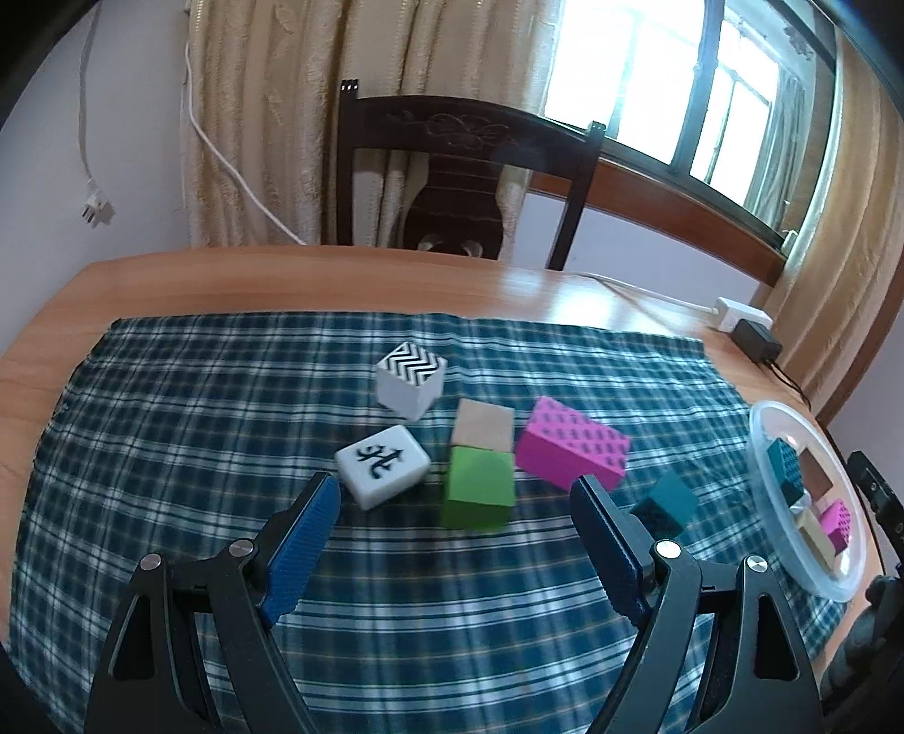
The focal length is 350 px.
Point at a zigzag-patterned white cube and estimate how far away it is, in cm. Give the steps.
Location: (411, 379)
Opposite edges: (385, 408), (430, 352)
Size in pixels = √((430 − 385)² + (408 − 352)²) = 72 px
True size ≈ 4.3 cm
Distance from the camera = focal length × true size ÷ size in pixels = 350 × 4.3 ÷ 72 = 20.9 cm
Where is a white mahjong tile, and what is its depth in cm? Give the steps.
Location: (383, 463)
Opposite edges: (367, 437), (399, 493)
Size in pixels = √((399 − 367)² + (493 − 437)²) = 64 px
True size ≈ 3.2 cm
Distance from the camera = focal length × true size ÷ size in pixels = 350 × 3.2 ÷ 64 = 17.5 cm
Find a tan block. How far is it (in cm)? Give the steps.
Location: (485, 427)
Opposite edges: (454, 421), (513, 429)
Size in pixels = √((513 − 454)² + (429 − 421)²) = 60 px
True size ≈ 3.0 cm
Distance from the camera = focal length × true size ÷ size in pixels = 350 × 3.0 ÷ 60 = 17.5 cm
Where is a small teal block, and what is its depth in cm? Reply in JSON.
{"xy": [670, 503], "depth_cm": 15.2}
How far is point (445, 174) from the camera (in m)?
0.458
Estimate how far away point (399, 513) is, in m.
0.162
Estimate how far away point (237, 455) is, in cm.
16.5
